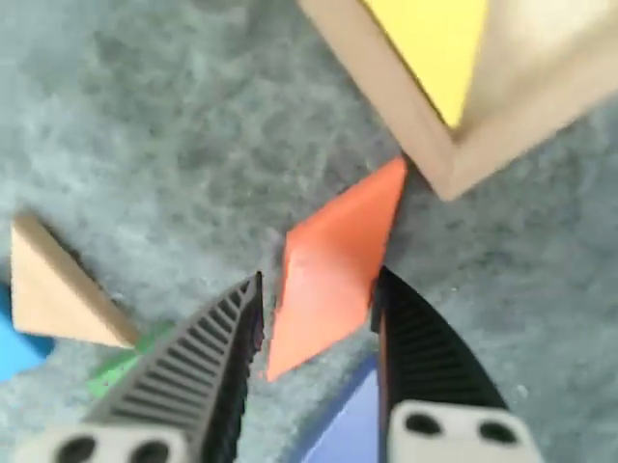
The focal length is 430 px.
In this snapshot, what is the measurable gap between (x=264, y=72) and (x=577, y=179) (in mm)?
87

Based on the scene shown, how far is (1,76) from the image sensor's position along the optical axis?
106 mm

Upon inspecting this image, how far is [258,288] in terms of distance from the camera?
0.118m

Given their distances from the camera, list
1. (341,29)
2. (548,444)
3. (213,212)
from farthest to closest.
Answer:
(548,444) > (213,212) > (341,29)

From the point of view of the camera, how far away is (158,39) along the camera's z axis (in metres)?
0.102

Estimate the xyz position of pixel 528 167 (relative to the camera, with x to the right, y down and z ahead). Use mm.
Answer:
(58, -17, 115)

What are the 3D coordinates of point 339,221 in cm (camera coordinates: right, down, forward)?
(0.8, -0.3, 11.2)

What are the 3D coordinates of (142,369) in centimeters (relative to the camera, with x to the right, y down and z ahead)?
(-3.3, 2.8, 8.8)

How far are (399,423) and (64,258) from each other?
0.099 m

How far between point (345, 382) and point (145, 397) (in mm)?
79

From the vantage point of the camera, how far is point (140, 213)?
0.120 meters

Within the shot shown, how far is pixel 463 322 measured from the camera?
0.135 meters

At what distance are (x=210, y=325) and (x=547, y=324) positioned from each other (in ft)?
0.335

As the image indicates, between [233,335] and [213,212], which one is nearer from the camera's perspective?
[233,335]

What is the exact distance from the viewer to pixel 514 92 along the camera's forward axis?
0.103 m

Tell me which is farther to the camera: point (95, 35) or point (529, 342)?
point (529, 342)

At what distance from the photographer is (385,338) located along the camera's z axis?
0.098m

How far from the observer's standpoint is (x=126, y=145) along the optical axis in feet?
0.369

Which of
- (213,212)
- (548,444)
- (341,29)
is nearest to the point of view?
(341,29)

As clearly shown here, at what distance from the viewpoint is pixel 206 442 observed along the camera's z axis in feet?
0.243

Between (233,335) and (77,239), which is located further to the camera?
(77,239)

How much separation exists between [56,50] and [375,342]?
118 millimetres

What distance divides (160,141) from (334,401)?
0.327ft
